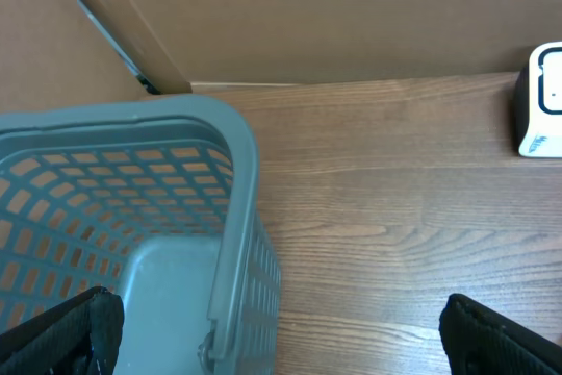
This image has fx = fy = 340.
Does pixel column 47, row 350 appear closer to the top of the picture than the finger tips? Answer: no
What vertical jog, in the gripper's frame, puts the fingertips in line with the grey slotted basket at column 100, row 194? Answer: down by 10.3 centimetres
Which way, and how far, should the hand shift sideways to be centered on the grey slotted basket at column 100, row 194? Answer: left by 20.3 centimetres
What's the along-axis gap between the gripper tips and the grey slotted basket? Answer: 27.2 centimetres
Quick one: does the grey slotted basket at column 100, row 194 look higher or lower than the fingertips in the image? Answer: higher
